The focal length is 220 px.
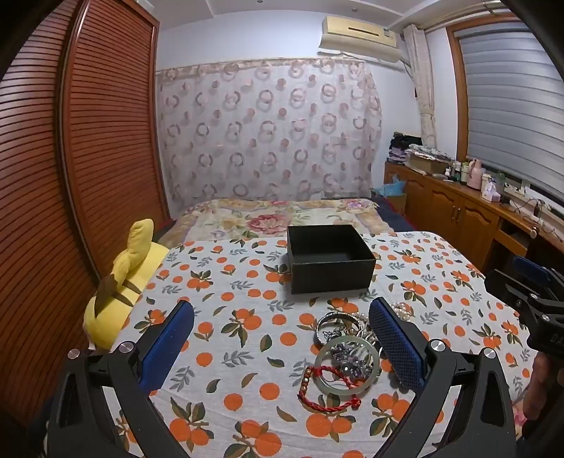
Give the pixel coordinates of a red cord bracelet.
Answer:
(326, 389)

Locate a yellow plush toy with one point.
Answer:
(123, 278)

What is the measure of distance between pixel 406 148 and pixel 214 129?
6.402 feet

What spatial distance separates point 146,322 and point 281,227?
990 millimetres

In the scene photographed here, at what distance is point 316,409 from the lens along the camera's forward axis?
0.167 meters

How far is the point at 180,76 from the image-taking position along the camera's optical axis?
1.557 meters

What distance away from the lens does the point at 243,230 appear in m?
1.176

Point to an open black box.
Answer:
[330,259]

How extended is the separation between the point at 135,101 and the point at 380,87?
2.281m

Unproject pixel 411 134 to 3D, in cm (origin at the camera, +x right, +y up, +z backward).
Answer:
(149.7, 121.7, -195.0)

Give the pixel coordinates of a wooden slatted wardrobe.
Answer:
(71,159)

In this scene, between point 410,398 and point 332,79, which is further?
point 332,79

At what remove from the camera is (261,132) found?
1.950 meters

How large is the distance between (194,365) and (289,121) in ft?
7.112

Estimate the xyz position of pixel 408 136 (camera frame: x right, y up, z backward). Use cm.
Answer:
(131.9, 107.0, -178.7)

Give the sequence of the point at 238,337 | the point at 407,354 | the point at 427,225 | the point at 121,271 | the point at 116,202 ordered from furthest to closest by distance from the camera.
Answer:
1. the point at 427,225
2. the point at 116,202
3. the point at 121,271
4. the point at 238,337
5. the point at 407,354

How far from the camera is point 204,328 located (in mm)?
265

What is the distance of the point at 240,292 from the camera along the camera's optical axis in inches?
13.13

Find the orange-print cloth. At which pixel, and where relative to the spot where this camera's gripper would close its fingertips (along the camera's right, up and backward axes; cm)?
(247, 282), offset (-5.7, -3.6, -22.4)

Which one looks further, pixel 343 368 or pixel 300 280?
pixel 300 280

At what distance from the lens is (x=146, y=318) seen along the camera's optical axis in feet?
0.886

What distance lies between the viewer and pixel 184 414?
0.152 metres

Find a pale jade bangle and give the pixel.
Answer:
[347,365]
